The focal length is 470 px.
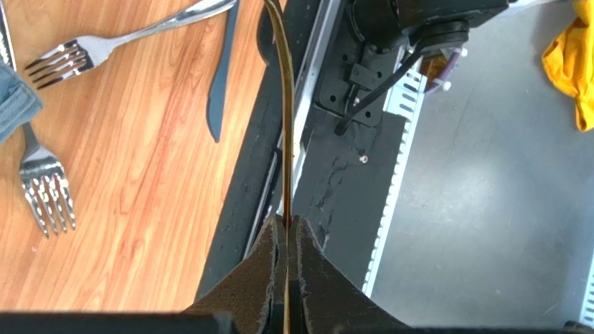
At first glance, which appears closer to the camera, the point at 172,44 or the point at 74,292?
the point at 74,292

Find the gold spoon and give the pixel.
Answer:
(284, 92)

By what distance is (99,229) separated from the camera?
345 millimetres

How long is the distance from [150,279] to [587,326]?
0.568m

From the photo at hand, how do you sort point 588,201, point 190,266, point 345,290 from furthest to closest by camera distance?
point 588,201 → point 190,266 → point 345,290

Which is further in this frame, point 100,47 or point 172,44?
point 172,44

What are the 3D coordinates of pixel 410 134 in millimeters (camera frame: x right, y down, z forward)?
(114, -33, 469)

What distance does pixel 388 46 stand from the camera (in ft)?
1.404

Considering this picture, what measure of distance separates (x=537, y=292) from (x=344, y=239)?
29.1cm

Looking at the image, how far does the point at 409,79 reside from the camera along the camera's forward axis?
470 mm

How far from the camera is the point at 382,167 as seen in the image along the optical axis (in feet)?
1.482

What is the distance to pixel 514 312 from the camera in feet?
1.790

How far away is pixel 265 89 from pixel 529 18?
1.122ft

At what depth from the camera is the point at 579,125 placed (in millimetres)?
586

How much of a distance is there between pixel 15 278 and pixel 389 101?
0.348 metres

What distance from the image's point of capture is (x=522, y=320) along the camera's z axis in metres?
0.552

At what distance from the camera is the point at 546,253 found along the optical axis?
0.569 metres

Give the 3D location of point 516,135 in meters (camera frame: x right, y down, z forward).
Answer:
(0.253, -0.036, 0.539)
